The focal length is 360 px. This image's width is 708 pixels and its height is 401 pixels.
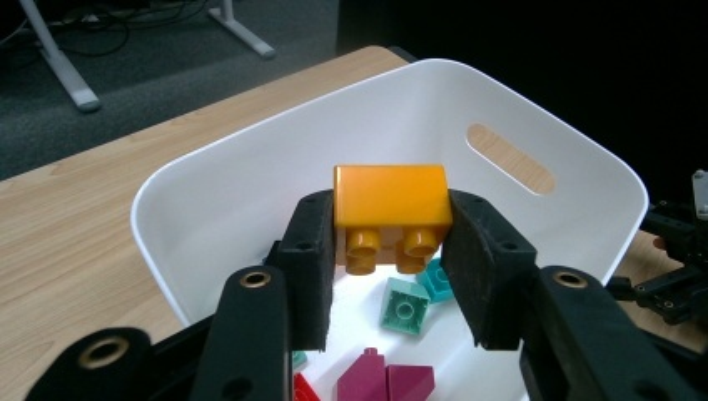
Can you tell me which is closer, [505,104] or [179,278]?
[179,278]

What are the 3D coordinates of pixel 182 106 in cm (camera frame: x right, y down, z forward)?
(-65.9, -36.5, 138.4)

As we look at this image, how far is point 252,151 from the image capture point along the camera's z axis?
212 mm

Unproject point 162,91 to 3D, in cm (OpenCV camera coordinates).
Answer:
(-75.7, -43.5, 142.3)

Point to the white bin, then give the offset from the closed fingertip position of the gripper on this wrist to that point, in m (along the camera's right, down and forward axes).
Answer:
(551,126), offset (0.130, -0.061, 0.142)

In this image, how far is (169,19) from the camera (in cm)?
176.7

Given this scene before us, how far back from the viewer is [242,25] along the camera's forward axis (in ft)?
5.775

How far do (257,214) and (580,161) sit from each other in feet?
0.747

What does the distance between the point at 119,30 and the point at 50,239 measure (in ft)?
5.811

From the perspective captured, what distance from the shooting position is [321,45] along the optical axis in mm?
1825

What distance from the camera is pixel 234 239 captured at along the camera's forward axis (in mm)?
246

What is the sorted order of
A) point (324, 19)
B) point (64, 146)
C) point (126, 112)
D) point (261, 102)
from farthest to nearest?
point (324, 19), point (126, 112), point (64, 146), point (261, 102)

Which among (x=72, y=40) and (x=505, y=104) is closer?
(x=505, y=104)

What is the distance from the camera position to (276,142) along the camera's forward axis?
222mm

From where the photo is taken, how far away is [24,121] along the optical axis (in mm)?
1217

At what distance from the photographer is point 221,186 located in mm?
209

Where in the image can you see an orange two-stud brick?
[389,209]

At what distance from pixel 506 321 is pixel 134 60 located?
1.840m

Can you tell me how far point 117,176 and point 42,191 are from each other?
60 millimetres
